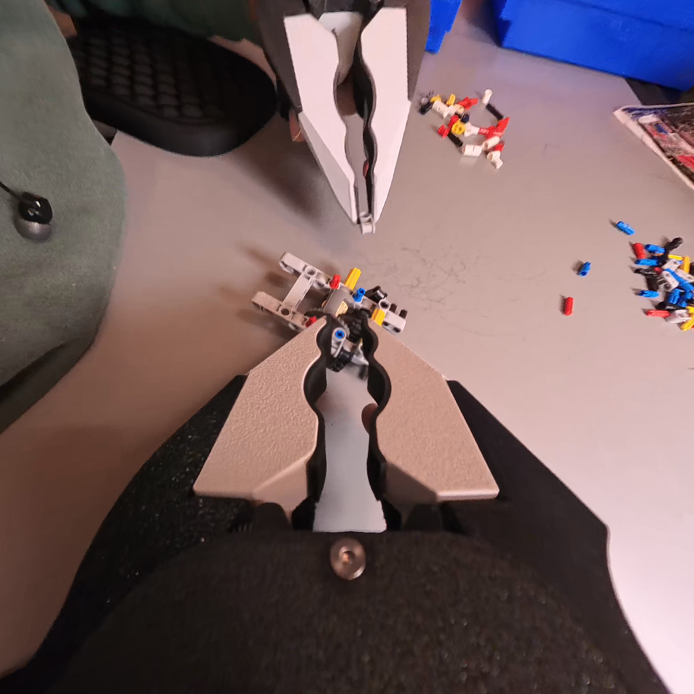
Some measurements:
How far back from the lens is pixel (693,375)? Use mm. Around 212 millimetres
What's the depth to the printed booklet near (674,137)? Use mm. Around 347 millimetres
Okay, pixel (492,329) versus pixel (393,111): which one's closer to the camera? Pixel (393,111)
